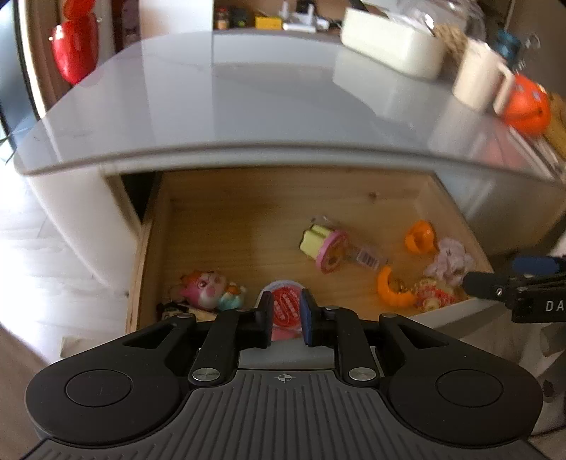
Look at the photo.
**Question:** Given the spot at column 151, row 417 and the spot at column 318, row 376, return the one closer to the camera.
**Answer:** Looks like the spot at column 151, row 417.

**Question:** Tell me how far into the scene the spot at column 480, row 360 sits, measured from the camera. Answer in cm.
**Answer:** Somewhere near 5.4cm.

**Question:** Of the spot at column 149, row 339 and the spot at column 206, row 395, which is a longer way from the camera?
**Answer:** Farther: the spot at column 149, row 339

**Question:** Depth order question: does the spot at column 432, row 336 come after the spot at column 386, row 424 going away from the camera? Reply YES or NO.
**Answer:** YES

